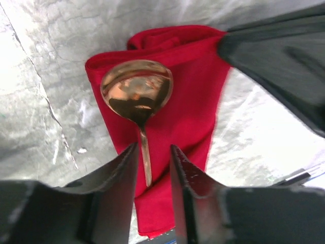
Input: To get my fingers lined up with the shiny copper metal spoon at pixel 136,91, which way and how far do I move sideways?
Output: 8 mm left.
